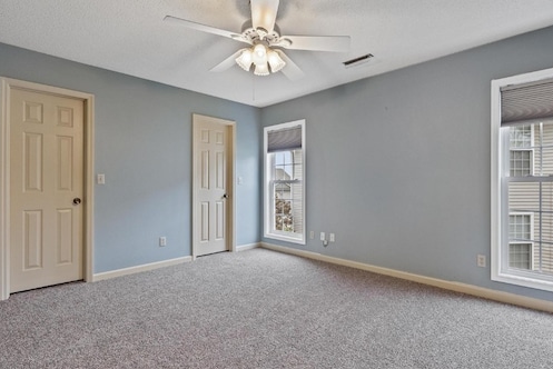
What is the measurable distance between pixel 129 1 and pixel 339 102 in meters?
2.70

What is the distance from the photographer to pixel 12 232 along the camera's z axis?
3.31 metres

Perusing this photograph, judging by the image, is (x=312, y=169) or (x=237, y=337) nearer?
(x=237, y=337)

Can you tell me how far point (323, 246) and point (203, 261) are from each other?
5.74 feet

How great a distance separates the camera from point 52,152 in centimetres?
355

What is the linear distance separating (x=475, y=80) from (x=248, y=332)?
317 centimetres

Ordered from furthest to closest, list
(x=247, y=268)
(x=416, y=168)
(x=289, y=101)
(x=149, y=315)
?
1. (x=289, y=101)
2. (x=247, y=268)
3. (x=416, y=168)
4. (x=149, y=315)

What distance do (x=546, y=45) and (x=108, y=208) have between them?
485 cm

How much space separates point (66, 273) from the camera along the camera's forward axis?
3.64 meters

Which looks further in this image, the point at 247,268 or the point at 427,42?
the point at 247,268

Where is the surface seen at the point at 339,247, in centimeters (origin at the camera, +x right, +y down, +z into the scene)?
(91, 88, 417)

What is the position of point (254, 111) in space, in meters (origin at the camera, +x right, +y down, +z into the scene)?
(-0.36, -1.28, 5.33)

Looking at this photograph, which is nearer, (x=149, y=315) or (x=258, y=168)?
(x=149, y=315)

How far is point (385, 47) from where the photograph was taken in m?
2.95

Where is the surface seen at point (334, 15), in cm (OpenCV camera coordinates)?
(48, -138, 240)

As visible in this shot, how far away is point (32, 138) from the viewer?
3426mm

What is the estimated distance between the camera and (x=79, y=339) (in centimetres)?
232

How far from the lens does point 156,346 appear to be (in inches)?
85.5

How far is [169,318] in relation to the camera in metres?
2.61

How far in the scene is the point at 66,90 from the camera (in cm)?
354

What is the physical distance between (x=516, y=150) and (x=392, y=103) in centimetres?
141

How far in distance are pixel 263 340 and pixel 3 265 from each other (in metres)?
2.74

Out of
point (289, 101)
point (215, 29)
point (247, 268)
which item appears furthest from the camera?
point (289, 101)
